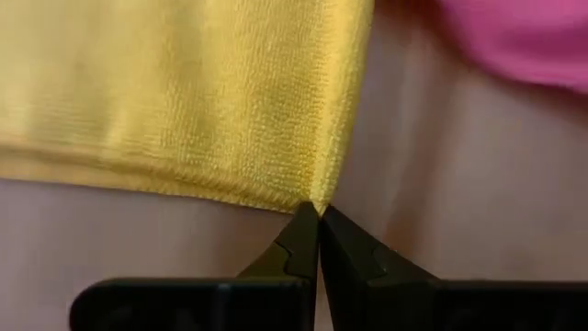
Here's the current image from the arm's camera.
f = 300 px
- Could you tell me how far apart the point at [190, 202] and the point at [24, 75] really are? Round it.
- 7 centimetres.
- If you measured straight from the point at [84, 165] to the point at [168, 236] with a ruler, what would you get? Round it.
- 4 centimetres.
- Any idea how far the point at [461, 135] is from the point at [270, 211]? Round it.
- 7 centimetres.
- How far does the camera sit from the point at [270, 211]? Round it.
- 10 centimetres.
